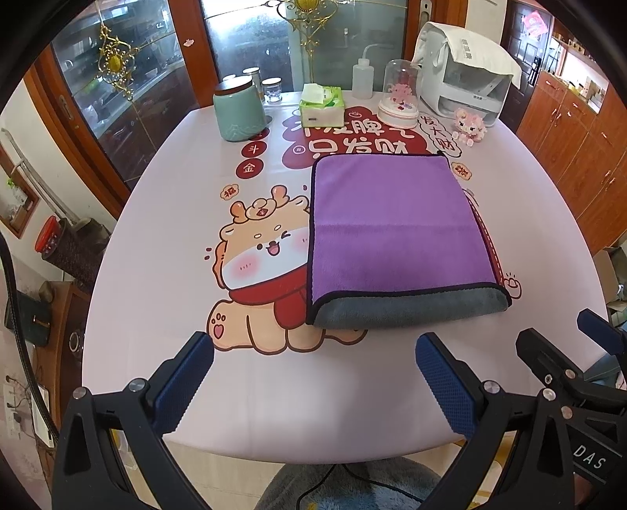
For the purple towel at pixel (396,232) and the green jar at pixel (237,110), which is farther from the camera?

green jar

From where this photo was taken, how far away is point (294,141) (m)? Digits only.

0.468

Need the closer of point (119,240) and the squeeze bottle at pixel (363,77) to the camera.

point (119,240)

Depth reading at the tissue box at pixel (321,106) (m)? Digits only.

0.442

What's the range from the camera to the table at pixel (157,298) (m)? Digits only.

0.313

